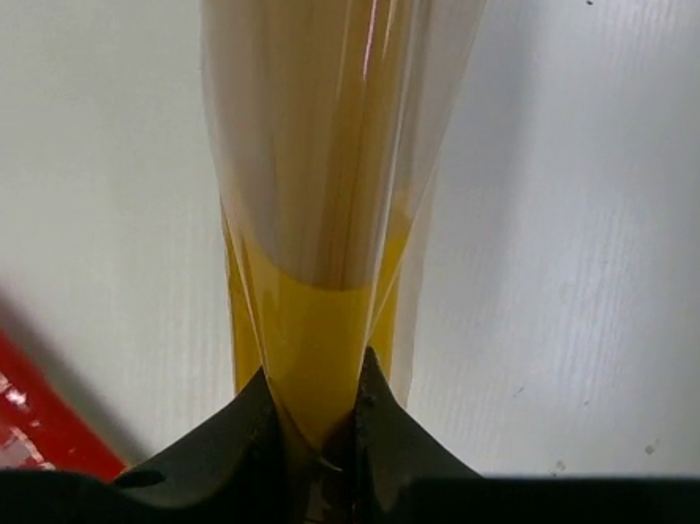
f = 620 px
Could you estimate how much farther pixel (206,343) is from the camera than pixel (286,441) in cm? Return JSON.
Answer:
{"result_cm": 16.0}
What's the distance to pixel (361,283) from the camera position in cm? Return JSON.
Answer:
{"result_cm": 9.7}
Can you tell how far pixel (466,114) is from the camera in cm? Return JSON.
Answer:
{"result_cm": 24.7}
From this vantage point, how far off is pixel (492,81) in cm? Return JSON.
Answer:
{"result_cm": 24.5}
